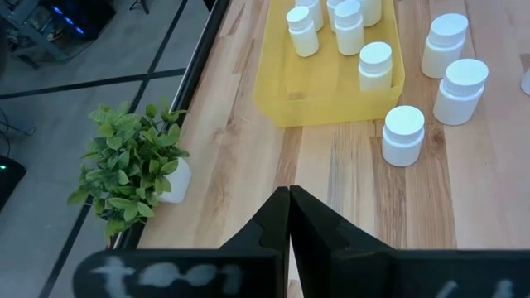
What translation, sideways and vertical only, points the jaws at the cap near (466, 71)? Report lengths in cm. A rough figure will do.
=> right: 19 cm, then up: 4 cm
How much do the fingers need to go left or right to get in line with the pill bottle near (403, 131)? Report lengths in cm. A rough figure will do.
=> right: 12 cm
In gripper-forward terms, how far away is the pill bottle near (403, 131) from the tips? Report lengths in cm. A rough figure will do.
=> 16 cm
